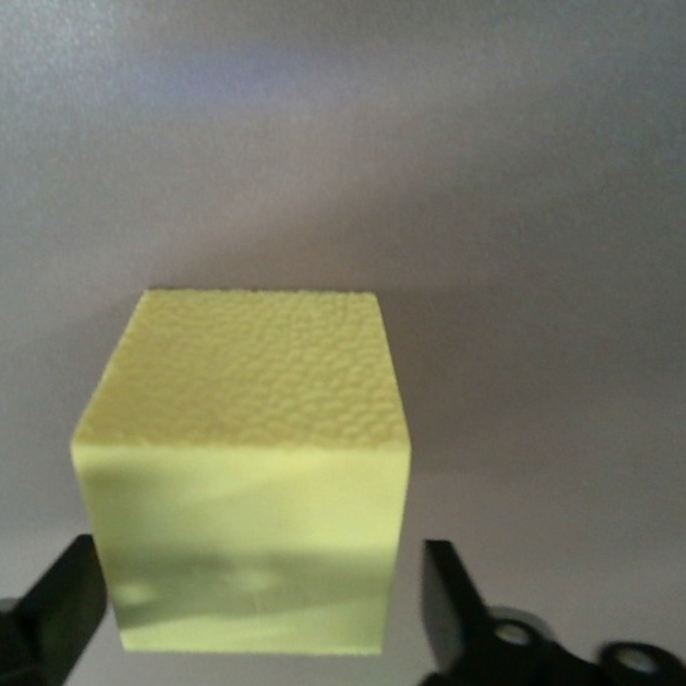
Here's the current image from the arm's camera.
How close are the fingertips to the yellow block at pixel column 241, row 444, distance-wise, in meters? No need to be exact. Estimated at 0.08 m.
